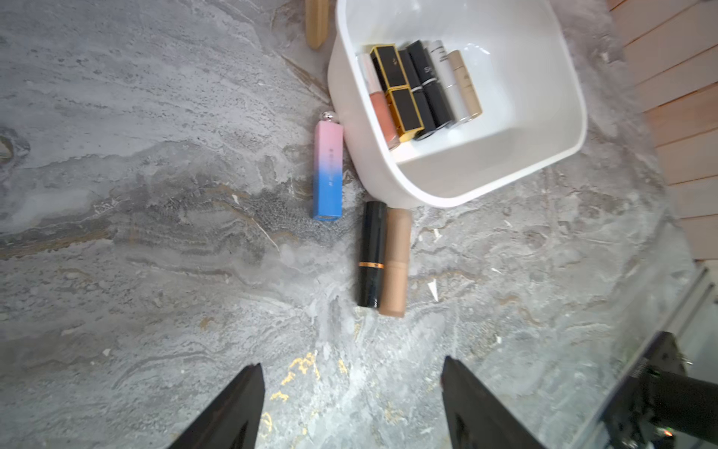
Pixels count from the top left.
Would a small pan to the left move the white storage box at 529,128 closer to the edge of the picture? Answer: Yes.
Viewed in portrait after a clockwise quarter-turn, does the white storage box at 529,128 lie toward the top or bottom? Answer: Bottom.
